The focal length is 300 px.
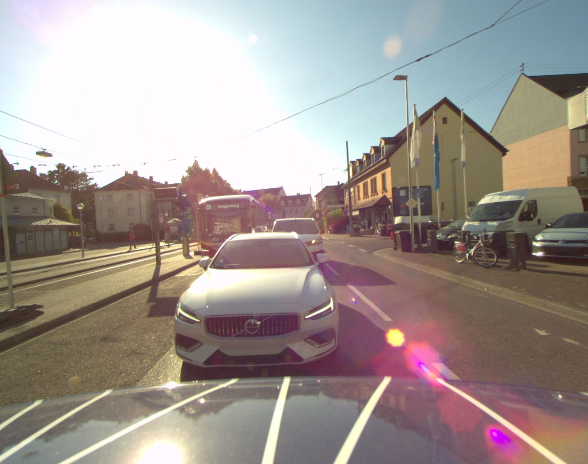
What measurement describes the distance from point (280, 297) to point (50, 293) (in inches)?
361

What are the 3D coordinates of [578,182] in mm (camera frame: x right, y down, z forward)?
(27910, -4812, 29767)

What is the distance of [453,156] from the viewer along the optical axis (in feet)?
96.0

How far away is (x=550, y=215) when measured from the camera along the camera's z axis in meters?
11.1

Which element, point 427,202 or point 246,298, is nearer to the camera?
point 246,298

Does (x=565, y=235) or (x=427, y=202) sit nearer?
(x=565, y=235)

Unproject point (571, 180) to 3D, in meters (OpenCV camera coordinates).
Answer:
(27.30, -5.13, 29.83)

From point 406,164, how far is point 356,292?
2492cm

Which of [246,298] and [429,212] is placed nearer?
[246,298]

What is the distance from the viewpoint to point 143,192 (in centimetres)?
5806

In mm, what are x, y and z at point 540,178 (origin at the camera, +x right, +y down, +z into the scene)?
(27071, -5863, 33305)

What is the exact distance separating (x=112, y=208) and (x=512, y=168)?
66.3 m

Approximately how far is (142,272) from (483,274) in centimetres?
1163

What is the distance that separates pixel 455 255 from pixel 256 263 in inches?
295

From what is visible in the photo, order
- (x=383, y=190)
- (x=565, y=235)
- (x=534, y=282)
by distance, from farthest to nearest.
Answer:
(x=383, y=190), (x=565, y=235), (x=534, y=282)

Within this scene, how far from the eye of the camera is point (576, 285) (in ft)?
22.3

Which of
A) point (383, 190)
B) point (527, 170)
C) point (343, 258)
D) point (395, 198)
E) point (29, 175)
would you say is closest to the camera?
point (343, 258)

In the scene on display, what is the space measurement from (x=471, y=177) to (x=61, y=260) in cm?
3546

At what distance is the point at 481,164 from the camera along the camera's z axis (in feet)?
96.5

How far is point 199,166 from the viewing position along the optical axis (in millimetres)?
57099

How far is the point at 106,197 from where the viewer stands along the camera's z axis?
5780 cm

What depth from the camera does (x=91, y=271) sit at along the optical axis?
13.1 m

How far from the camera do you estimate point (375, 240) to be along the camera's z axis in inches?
992
